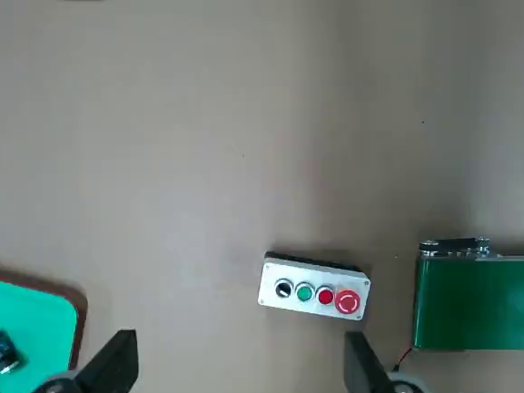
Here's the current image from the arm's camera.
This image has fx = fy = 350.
<question>Could you tell me how far to the left or right the round red button near (x=346, y=299) is from the fingers?</question>
<answer>0.130 m to the right</answer>
<question>Need to know: does aligning with the control box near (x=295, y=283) require a leftward move of the jaws? (yes/no)</question>
<answer>no</answer>
<question>Please estimate how far the round red button near (x=346, y=299) lies ahead of the gripper tips along its pointing axis.</question>
<answer>0.371 m</answer>
<question>Along the approach direction, how far is the control box past the fingertips?</question>
<answer>0.390 m</answer>
